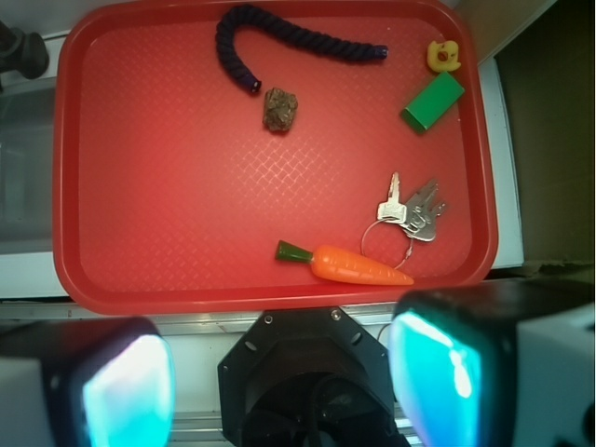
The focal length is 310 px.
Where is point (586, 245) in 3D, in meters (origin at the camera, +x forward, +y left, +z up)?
(0.231, -0.253, -0.015)

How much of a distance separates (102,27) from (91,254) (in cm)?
22.5

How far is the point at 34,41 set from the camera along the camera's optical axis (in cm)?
27.4

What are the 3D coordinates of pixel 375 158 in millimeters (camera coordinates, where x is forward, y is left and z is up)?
(292, -89, 66)

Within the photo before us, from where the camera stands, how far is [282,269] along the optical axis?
0.930 feet

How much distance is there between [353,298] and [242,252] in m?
0.107

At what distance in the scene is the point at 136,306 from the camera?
26.5 centimetres

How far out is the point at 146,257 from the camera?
0.280 m

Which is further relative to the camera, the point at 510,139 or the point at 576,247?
the point at 510,139

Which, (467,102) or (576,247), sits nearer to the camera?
(576,247)

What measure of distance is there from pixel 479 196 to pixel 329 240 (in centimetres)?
15.1

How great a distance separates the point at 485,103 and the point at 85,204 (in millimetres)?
412

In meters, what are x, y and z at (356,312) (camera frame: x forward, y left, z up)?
(0.283, -0.068, -0.078)

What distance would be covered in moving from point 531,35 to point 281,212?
0.292m

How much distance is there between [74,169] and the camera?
0.279 metres

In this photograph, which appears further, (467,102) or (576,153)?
(467,102)

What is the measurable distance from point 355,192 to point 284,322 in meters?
0.135

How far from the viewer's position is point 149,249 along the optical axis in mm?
280

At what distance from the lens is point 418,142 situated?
29.4cm

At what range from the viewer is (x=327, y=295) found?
26.8 cm

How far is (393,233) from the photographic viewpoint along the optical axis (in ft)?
0.947
